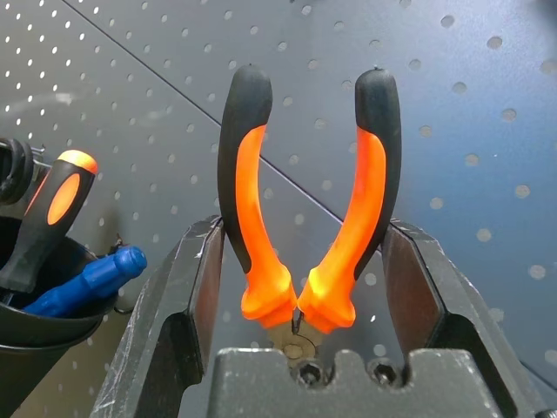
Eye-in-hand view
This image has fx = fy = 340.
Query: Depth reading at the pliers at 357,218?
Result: approximately 11.7 cm
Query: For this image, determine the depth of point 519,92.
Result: approximately 15.9 cm
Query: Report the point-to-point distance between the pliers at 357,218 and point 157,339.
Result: approximately 7.3 cm
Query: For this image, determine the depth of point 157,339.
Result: approximately 7.6 cm
